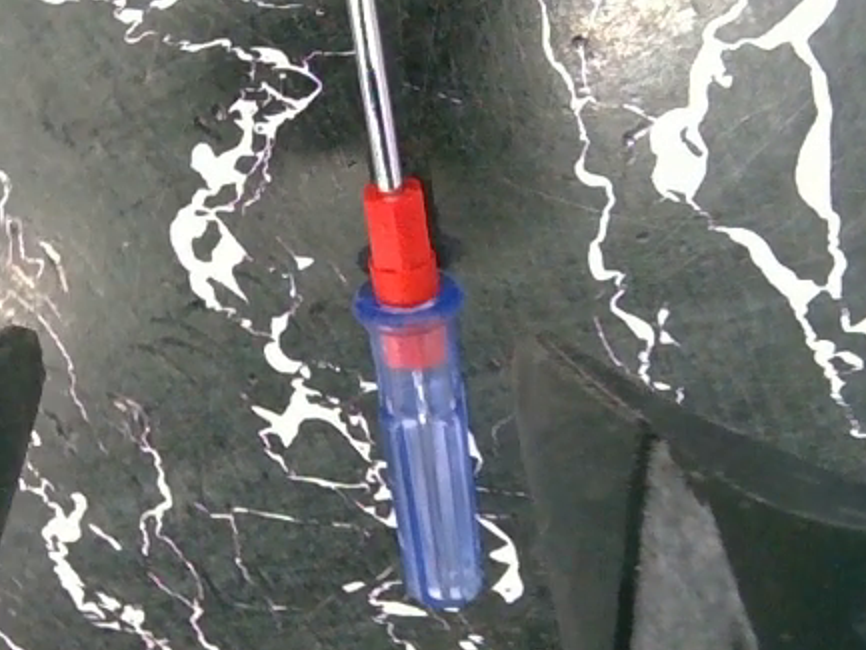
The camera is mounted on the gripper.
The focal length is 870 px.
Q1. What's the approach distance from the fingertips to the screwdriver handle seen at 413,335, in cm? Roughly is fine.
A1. 2 cm

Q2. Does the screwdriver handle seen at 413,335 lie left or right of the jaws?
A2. right

